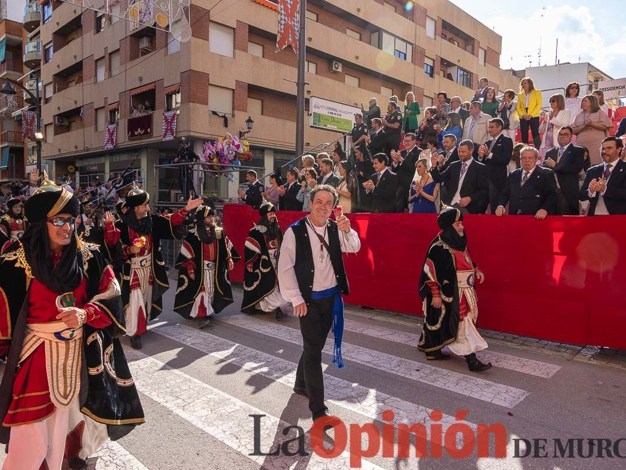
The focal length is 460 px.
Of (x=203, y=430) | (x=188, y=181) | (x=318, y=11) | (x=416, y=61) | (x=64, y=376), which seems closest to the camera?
(x=64, y=376)

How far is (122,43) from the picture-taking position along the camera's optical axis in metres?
26.1

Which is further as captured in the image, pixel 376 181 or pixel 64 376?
pixel 376 181

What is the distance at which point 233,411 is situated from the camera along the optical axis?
170 inches

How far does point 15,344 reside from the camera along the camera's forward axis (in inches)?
114

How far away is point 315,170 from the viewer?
34.5 ft

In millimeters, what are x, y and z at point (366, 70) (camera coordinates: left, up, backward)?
(-3505, 10809, -30428)

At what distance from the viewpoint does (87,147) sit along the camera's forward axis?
96.8 feet

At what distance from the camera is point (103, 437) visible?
3.35 m

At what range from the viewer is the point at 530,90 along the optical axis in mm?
10270

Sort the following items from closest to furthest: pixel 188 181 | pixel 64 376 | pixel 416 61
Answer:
pixel 64 376
pixel 188 181
pixel 416 61

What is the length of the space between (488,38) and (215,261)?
41.4m

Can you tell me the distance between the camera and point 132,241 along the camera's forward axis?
21.2 feet

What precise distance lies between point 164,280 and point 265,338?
1771 mm

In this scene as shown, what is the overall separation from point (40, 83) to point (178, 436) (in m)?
41.3

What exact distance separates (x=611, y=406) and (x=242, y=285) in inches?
318

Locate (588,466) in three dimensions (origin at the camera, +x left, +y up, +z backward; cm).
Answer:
(-201, -169, -339)

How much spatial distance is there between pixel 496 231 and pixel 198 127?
60.2 feet

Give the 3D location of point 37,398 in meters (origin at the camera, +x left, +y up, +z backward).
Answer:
(1.73, -1.03, -2.90)

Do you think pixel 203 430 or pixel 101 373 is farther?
pixel 203 430

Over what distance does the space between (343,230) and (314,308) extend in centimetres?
77

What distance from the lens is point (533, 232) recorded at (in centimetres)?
640

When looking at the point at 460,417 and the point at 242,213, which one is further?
the point at 242,213
